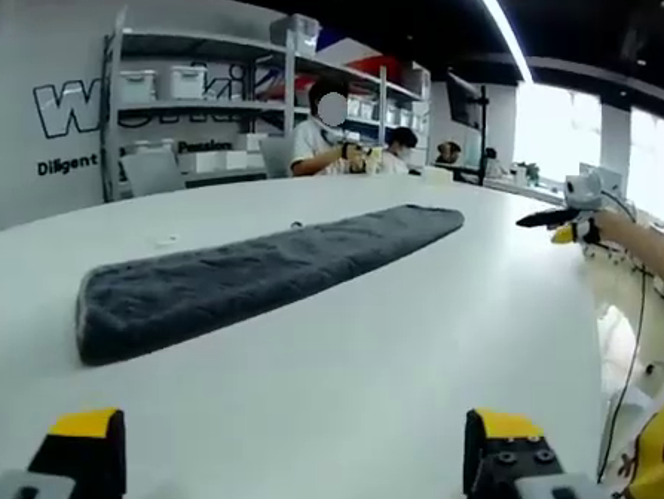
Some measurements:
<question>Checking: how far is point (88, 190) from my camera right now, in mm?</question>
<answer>1935 mm</answer>
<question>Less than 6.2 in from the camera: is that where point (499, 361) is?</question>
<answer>no</answer>
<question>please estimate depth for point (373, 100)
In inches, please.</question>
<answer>160.1 in</answer>
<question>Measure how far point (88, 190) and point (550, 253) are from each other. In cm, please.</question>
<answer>282.9 cm</answer>
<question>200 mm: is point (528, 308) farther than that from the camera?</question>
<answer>yes</answer>
